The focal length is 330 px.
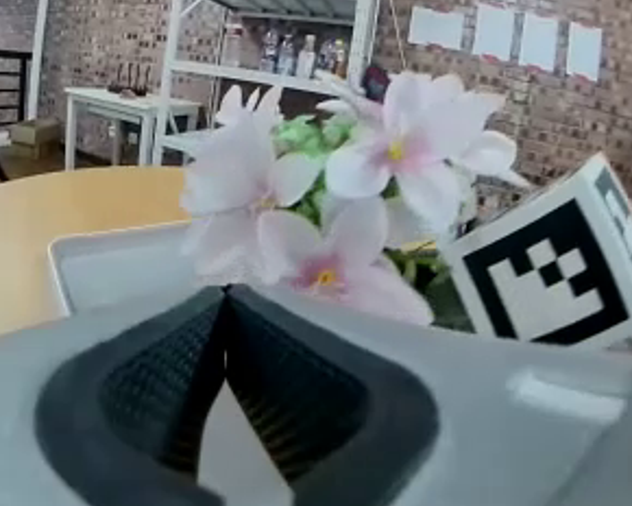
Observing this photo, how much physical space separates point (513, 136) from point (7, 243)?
2214 millimetres

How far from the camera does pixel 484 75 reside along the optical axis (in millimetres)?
1663

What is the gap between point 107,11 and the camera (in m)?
1.835

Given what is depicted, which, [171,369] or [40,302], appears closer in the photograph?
[171,369]

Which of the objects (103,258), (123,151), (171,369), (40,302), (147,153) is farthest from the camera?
(123,151)

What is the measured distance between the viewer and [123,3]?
5.865 feet

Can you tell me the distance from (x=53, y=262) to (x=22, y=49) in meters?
3.877

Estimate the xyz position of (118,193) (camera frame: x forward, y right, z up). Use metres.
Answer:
(0.535, -0.362, 0.093)

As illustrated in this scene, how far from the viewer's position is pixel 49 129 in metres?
2.173

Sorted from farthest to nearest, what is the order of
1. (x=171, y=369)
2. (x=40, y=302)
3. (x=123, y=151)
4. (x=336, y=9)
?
(x=123, y=151) → (x=336, y=9) → (x=40, y=302) → (x=171, y=369)

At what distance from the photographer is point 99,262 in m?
0.339

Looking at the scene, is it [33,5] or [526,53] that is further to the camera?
[33,5]

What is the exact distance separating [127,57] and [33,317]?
2641 millimetres

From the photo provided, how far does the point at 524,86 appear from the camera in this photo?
1.653 metres

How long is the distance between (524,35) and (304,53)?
131.5 cm

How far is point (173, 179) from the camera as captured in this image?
0.670 meters

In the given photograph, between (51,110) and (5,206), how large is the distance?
3122mm

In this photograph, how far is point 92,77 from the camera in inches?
83.12

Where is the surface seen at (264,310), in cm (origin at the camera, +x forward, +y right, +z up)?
(9.1, -1.3, -1.6)

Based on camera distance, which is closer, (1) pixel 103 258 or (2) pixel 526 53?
(1) pixel 103 258

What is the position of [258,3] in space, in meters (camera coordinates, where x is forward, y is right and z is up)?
(1.451, -0.262, 1.364)

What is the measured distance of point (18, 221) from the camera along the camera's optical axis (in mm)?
357

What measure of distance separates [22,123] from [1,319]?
3.168 metres
